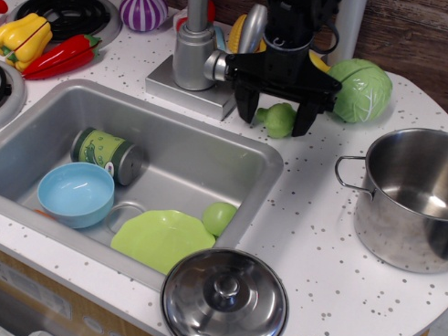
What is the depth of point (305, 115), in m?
0.490
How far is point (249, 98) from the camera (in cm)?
50.2
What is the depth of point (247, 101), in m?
0.506
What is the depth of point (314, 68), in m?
0.480
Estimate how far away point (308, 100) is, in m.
0.479
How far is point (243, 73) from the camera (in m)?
0.494
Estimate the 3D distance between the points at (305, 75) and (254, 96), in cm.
6.1
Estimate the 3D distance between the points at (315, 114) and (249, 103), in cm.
6.2
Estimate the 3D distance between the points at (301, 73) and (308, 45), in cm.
4.6
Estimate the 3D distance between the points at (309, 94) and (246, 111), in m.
0.062
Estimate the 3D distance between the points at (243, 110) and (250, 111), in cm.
1.4
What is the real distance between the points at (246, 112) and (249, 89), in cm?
3.3
